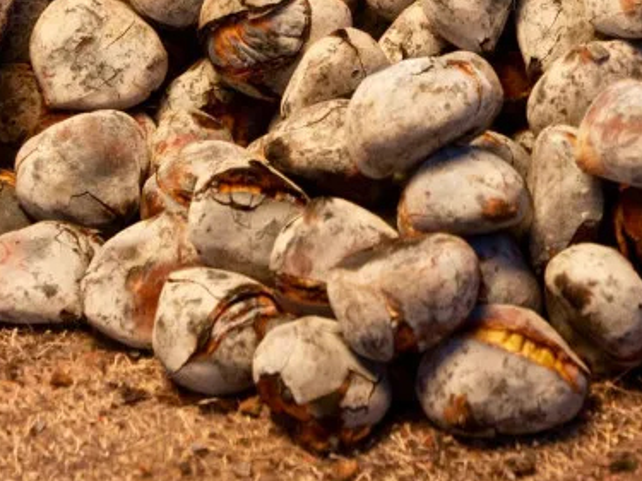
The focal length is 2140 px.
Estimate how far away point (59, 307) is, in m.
0.418
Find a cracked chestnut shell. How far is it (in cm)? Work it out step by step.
Pixel: (502, 375)
Edge pixels: (418, 380), (588, 372)
Span in pixels = √((588 − 418)² + (380 − 372)²) = 170 px
Physical span ≈ 3.0 cm
Distance from the camera = focal length × physical span ÷ span in pixels = 2140 × 3.0 ÷ 170 = 37.8 cm
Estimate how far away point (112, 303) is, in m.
0.408
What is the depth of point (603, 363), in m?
0.398
